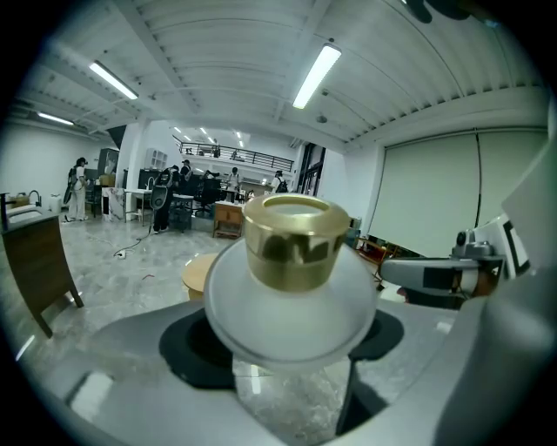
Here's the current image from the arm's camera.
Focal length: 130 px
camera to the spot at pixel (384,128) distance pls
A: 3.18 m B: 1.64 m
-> B
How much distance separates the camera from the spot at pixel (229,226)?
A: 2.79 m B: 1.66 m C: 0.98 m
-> A
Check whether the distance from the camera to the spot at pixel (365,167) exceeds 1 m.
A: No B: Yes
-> B
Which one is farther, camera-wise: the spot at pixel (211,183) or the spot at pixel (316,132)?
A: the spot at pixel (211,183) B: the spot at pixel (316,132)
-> A
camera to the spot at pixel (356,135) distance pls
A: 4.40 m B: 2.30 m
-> B
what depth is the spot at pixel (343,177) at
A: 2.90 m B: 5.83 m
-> A
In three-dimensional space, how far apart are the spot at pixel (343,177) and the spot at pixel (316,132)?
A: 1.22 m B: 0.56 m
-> A
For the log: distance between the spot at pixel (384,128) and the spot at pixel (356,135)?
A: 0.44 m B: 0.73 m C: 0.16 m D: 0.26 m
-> B
